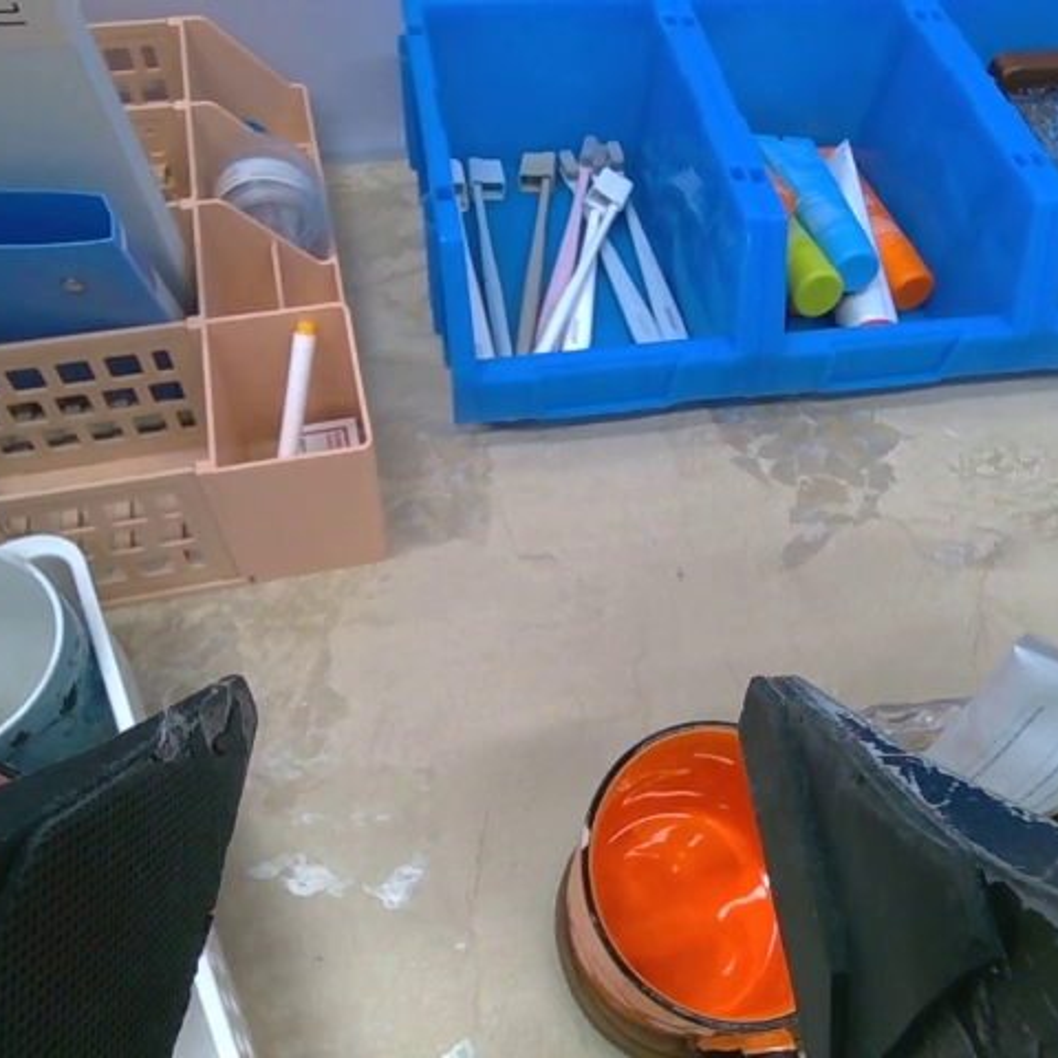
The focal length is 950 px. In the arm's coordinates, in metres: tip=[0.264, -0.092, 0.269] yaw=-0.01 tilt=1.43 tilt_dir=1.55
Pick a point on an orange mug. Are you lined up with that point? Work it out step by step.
Orange mug: at (666, 931)
Going straight down, the gripper lands at: (498, 983)
Offset right in the picture ≈ 0.060 m
Offset up in the picture ≈ 0.013 m
Picture right, in the arm's axes = (cos(yaw), sin(yaw)) = (cos(-0.01), sin(-0.01)) = (1.000, -0.010)
Picture up, in the arm's axes = (-sin(yaw), cos(yaw)) = (0.010, 1.000)
Move = offset right × picture right + offset up × picture up = 0.060 × (1.000, -0.010) + 0.013 × (0.010, 1.000) = (0.060, 0.012) m
Target = tip + move = (0.264, -0.092) + (0.060, 0.012) = (0.324, -0.080) m
Distance to move = √(0.060² + 0.012²) = 0.061 m
Lined up (within 0.02 m)? 0.061 ≥ 0.02, so no
